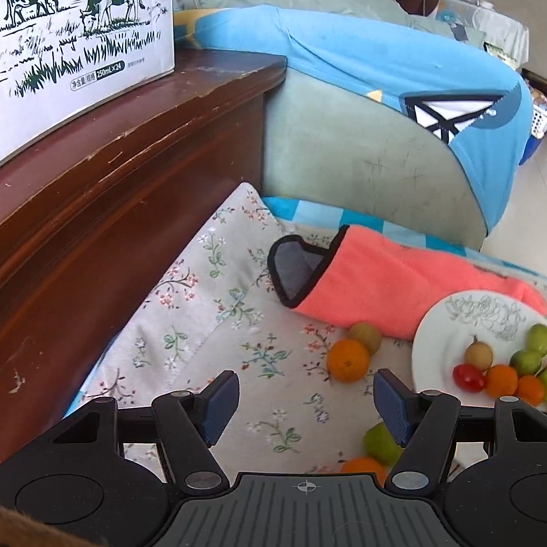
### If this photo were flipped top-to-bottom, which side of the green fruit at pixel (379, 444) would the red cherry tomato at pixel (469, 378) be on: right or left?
right

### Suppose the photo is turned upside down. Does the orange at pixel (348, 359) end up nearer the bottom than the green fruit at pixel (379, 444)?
yes

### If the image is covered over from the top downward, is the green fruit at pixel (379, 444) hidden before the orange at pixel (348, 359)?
no

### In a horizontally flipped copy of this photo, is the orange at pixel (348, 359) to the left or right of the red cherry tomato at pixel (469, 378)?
right

